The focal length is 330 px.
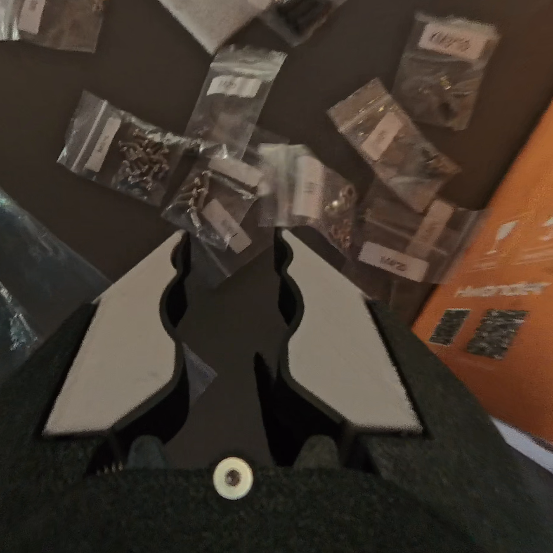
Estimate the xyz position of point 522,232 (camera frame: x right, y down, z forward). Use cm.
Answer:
(8.7, -1.6, 13.2)

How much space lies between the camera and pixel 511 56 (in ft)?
0.59

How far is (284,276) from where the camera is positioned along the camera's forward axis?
10.5 centimetres

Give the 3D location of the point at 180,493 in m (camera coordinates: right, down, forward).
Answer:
(-0.015, 0.032, 0.049)

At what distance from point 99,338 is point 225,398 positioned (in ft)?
0.31

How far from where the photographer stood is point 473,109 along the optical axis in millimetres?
178

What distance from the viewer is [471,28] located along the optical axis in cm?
17.7

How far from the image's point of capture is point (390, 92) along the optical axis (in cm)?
17.6

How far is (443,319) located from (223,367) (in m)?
0.10

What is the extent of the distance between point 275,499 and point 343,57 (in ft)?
0.64

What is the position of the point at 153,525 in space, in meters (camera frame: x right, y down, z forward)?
(-0.018, 0.035, 0.046)

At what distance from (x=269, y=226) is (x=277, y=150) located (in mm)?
40

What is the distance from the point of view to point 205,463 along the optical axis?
0.514ft

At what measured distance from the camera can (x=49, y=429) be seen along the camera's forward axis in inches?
2.29

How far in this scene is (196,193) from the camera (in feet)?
0.54

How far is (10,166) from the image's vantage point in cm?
15.8
